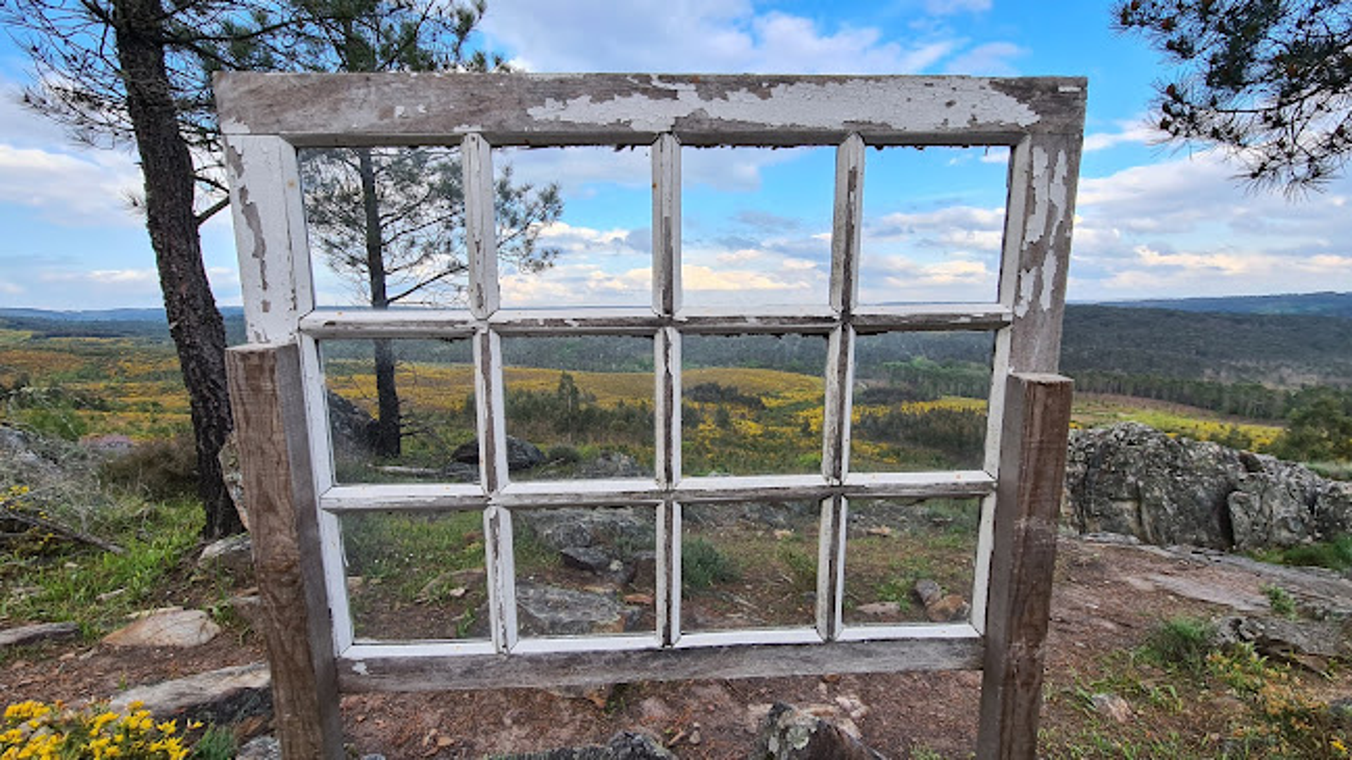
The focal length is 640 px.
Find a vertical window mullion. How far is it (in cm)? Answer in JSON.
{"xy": [665, 371], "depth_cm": 113.8}
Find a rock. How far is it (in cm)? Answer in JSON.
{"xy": [207, 696], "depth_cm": 155.2}
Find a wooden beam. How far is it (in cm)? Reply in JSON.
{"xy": [646, 111], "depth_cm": 104.5}
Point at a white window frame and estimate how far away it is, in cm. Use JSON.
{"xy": [486, 323], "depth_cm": 110.1}
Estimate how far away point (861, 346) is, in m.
1.160
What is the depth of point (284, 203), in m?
1.051
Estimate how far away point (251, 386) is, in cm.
102.5
